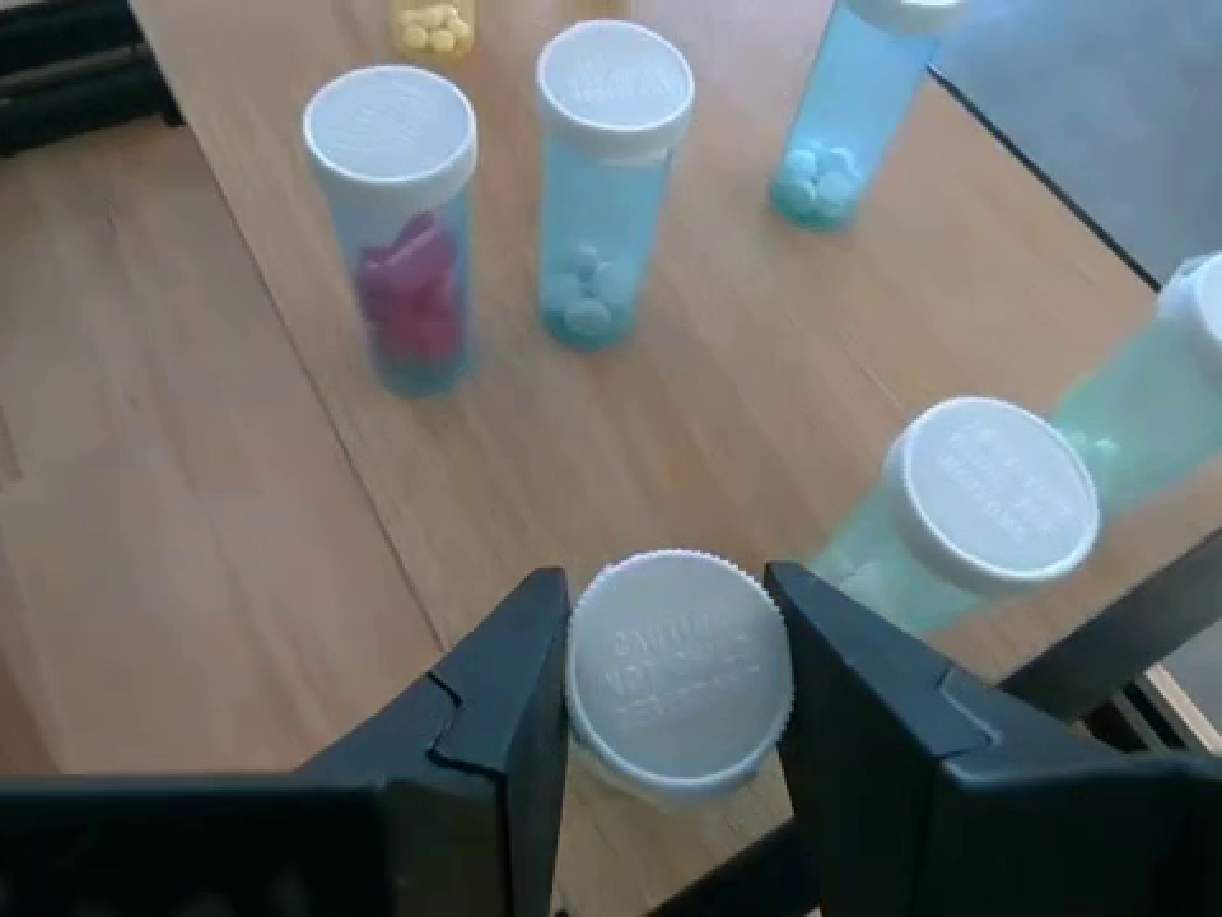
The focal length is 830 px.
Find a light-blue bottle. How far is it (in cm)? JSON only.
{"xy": [877, 49], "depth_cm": 16.4}
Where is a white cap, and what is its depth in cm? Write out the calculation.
Position in the image: (681, 650)
Edges: (678, 551), (678, 801)
Size in the image = 801 - 551 = 250 px
True size ≈ 2.7 cm
Distance = focal length · true size / size in the image = 830 · 2.7 / 250 = 9.0 cm
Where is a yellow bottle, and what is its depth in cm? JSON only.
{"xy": [431, 49], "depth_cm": 22.0}
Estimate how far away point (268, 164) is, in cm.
19.8
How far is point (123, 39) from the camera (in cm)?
39.9
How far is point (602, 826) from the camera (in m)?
0.137
